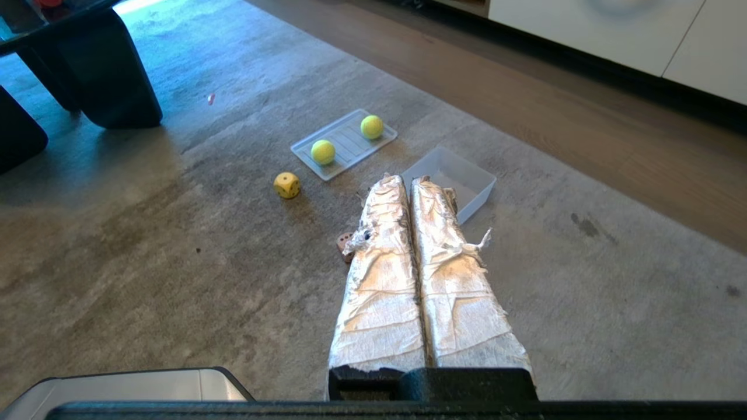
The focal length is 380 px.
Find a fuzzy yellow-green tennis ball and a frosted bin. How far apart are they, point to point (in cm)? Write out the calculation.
Fuzzy yellow-green tennis ball: at (323, 149), depth ≈ 100.6 cm
Frosted bin: at (452, 171), depth ≈ 97.2 cm
Gap across the image ≈ 34.5 cm
Depth gap = 100.6 - 97.2 = 3.4 cm
Total distance = √(gap across the image² + depth gap²) = √(34.5² + 3.4²) = 34.7 cm
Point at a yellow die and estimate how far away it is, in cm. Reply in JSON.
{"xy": [286, 181], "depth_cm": 94.8}
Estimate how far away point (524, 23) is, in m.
1.229
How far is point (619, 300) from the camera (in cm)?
75.0
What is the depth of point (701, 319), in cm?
71.9
